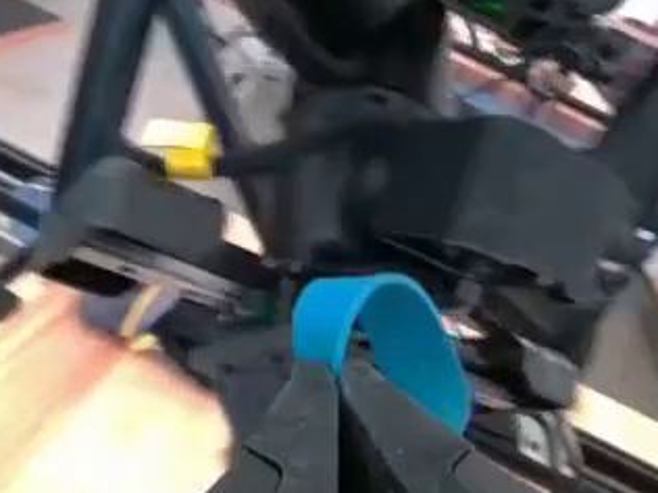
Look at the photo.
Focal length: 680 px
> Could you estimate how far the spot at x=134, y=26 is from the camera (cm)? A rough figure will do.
Maybe 44 cm.
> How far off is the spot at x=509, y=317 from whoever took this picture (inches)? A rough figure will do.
Close to 9 in.
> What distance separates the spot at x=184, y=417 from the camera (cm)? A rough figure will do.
Around 43 cm.
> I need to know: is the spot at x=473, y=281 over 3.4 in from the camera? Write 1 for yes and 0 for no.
1
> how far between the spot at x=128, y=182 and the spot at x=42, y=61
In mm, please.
Just about 2896 mm.
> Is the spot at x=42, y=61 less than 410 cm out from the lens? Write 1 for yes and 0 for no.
1
